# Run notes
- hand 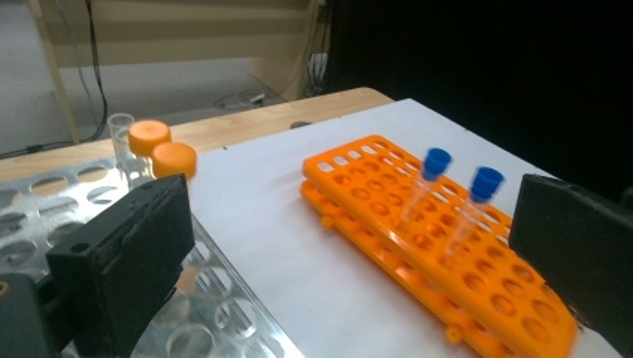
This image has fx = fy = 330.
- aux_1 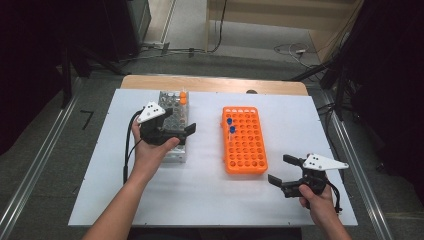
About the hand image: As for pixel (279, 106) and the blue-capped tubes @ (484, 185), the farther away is pixel (279, 106).
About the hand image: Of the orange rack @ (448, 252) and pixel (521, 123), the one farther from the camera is pixel (521, 123).
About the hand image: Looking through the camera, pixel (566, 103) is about 919 millimetres away.
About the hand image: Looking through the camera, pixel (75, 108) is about 1500 millimetres away.
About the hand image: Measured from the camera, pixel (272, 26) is 1616 millimetres away.
